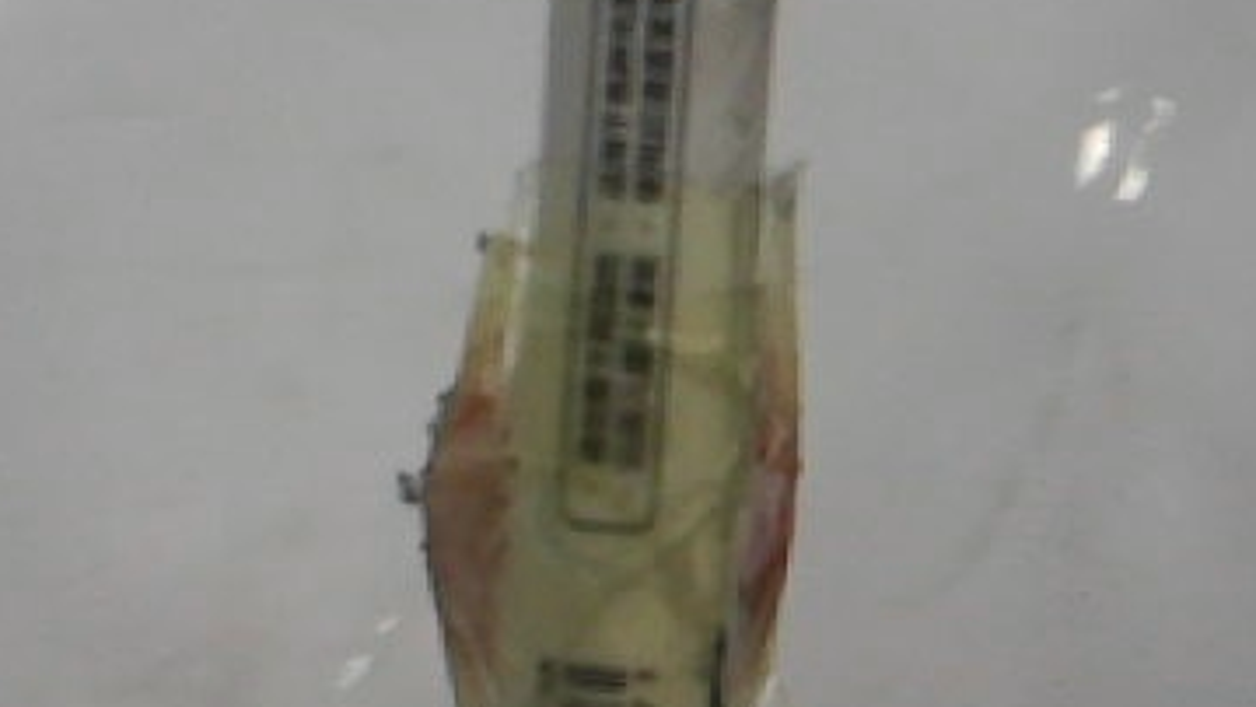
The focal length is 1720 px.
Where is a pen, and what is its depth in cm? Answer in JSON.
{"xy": [669, 138], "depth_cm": 9.1}
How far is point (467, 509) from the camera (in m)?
0.100
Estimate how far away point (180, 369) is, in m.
0.186
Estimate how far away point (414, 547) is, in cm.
18.9
